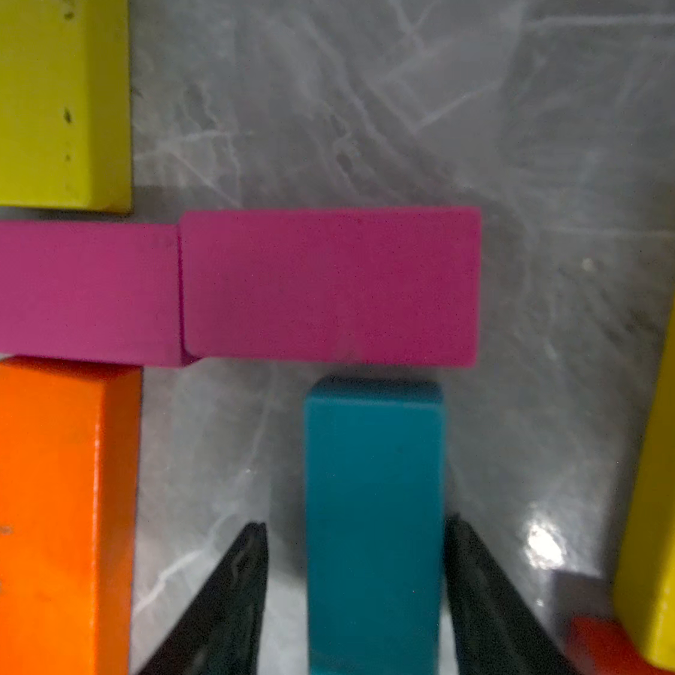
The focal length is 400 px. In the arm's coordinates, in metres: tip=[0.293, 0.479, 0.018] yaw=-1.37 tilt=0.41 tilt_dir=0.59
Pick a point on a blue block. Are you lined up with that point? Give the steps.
Blue block: pixel (372, 451)
Where the gripper would land: (342, 547)
Error right in the image: about 0.008 m
Error up in the image: about 0.026 m
Image right, in the arm's axes = (cos(yaw), sin(yaw)) = (cos(-1.37), sin(-1.37)) = (0.199, -0.980)
Image up, in the arm's axes = (-sin(yaw), cos(yaw)) = (0.980, 0.199)
Move = error right * image right + error up * image up = 0.008 * (0.199, -0.980) + 0.026 * (0.980, 0.199) = (0.027, -0.003) m
Target = tip + move = (0.293, 0.479) + (0.027, -0.003) = (0.320, 0.476) m
Distance to move = sqrt(0.027^2 + (-0.003)^2) = 0.027 m
Lined up (within 0.02 m)? 0.027 >= 0.02, so no
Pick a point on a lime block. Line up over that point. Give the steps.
Lime block: pixel (49, 83)
Where the gripper would land: (342, 547)
Error right in the image: about -0.060 m
Error up in the image: about 0.097 m
Image right, in the arm's axes = (cos(yaw), sin(yaw)) = (cos(-1.37), sin(-1.37)) = (0.199, -0.980)
Image up, in the arm's axes = (-sin(yaw), cos(yaw)) = (0.980, 0.199)
Move = error right * image right + error up * image up = -0.060 * (0.199, -0.980) + 0.097 * (0.980, 0.199) = (0.083, 0.078) m
Target = tip + move = (0.293, 0.479) + (0.083, 0.078) = (0.376, 0.557) m
Distance to move = sqrt(0.083^2 + 0.078^2) = 0.114 m
Lined up before the move (within 0.02 m)? 0.114 >= 0.02, so no
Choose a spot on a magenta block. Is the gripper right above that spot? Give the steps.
Magenta block: pixel (330, 287)
Where the gripper would land: (342, 547)
Error right in the image: about -0.001 m
Error up in the image: about 0.057 m
Image right, in the arm's axes = (cos(yaw), sin(yaw)) = (cos(-1.37), sin(-1.37)) = (0.199, -0.980)
Image up, in the arm's axes = (-sin(yaw), cos(yaw)) = (0.980, 0.199)
Move = error right * image right + error up * image up = -0.001 * (0.199, -0.980) + 0.057 * (0.980, 0.199) = (0.056, 0.012) m
Target = tip + move = (0.293, 0.479) + (0.056, 0.012) = (0.349, 0.491) m
Distance to move = sqrt(0.056^2 + 0.012^2) = 0.057 m
Lined up (within 0.02 m)? 0.057 >= 0.02, so no
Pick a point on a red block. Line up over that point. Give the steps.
Red block: pixel (603, 655)
Where the gripper would land: (342, 547)
Error right in the image: about 0.055 m
Error up in the image: about -0.013 m
Image right, in the arm's axes = (cos(yaw), sin(yaw)) = (cos(-1.37), sin(-1.37)) = (0.199, -0.980)
Image up, in the arm's axes = (-sin(yaw), cos(yaw)) = (0.980, 0.199)
Move = error right * image right + error up * image up = 0.055 * (0.199, -0.980) + (-0.013) * (0.980, 0.199) = (-0.002, -0.056) m
Target = tip + move = (0.293, 0.479) + (-0.002, -0.056) = (0.291, 0.423) m
Distance to move = sqrt((-0.002)^2 + (-0.056)^2) = 0.056 m
Lined up before the move (within 0.02 m)? 0.056 >= 0.02, so no
